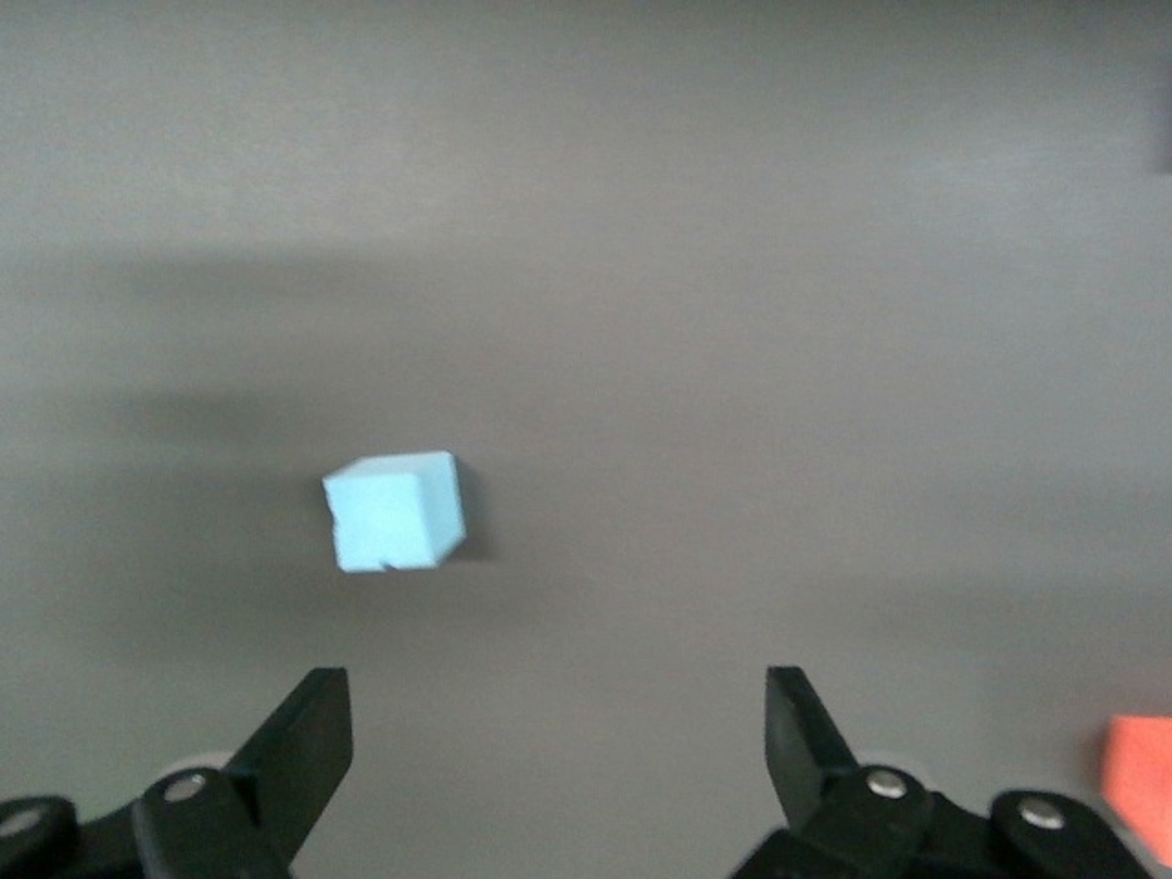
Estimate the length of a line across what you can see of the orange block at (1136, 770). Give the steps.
True size ≈ 7.1 cm
Edge pixels: (1136, 716), (1136, 835)
Size in pixels = 835 - 716 = 119 px
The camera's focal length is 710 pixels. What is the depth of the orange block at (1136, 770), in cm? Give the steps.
Depth = focal length * true size / size in pixels = 710 * 7.1 / 119 = 42.4 cm
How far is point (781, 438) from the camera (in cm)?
45.4
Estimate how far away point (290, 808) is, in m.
0.124
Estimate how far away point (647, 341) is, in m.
0.450
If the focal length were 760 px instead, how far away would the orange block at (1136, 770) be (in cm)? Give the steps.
Depth = focal length * true size / size in pixels = 760 * 7.1 / 119 = 45.3 cm
